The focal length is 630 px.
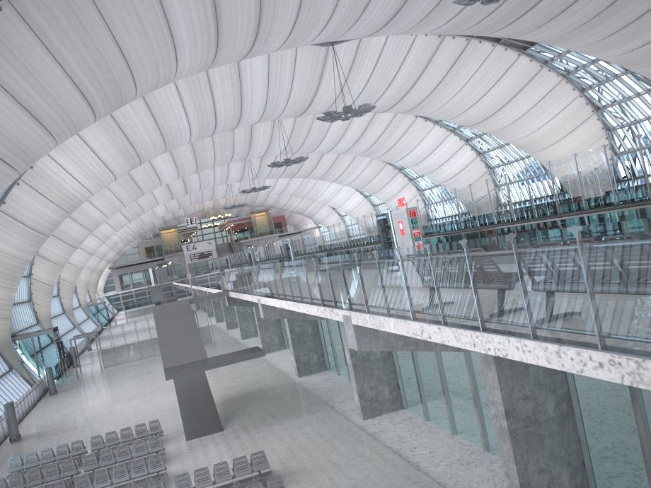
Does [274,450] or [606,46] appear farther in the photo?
[606,46]

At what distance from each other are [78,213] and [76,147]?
20.2 meters

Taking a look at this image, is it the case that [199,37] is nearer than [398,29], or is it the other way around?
[199,37]

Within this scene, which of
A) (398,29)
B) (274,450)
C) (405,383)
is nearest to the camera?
(274,450)

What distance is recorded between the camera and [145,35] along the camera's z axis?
24.7 m

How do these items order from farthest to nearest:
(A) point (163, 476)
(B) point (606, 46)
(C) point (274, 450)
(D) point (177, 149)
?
(D) point (177, 149) > (B) point (606, 46) > (C) point (274, 450) > (A) point (163, 476)

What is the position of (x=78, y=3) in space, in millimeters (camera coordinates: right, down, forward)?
(-8633, -8411, 21867)

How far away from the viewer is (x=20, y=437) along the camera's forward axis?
1185 inches

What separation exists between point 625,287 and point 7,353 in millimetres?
44906

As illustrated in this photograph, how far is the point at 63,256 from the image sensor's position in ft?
197

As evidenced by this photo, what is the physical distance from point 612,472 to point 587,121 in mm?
44532

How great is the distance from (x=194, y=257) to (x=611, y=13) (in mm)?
25560

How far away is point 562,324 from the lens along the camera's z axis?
565 centimetres

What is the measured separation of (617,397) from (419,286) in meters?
5.72

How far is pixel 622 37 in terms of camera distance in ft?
117

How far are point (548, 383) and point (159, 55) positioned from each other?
822 inches

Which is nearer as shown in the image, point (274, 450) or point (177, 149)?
point (274, 450)

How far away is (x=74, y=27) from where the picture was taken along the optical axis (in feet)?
73.7

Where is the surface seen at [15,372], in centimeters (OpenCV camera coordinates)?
(-2080, 863, 4235)

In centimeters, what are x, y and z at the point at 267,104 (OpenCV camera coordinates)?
(-424, -1027, 4596)

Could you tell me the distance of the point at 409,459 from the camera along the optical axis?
57.9ft

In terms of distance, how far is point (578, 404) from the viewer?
1285 cm

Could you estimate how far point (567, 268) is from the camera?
5.42 meters
